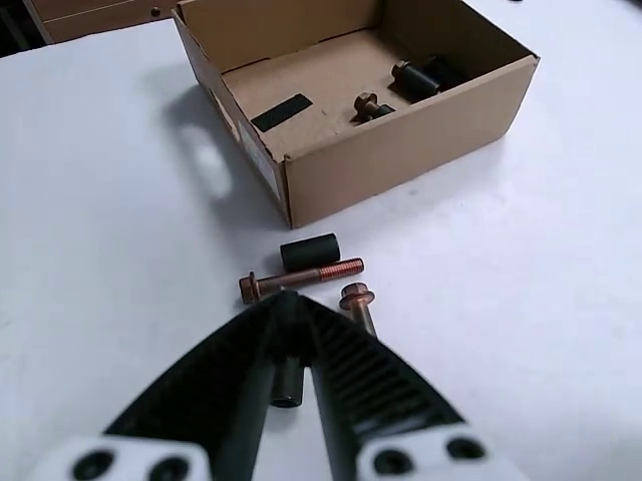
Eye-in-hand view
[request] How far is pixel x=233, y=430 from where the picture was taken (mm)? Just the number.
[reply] 84
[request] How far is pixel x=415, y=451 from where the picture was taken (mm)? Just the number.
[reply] 76
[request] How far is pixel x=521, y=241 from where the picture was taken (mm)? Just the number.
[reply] 288
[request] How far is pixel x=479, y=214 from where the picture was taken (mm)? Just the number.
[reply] 300
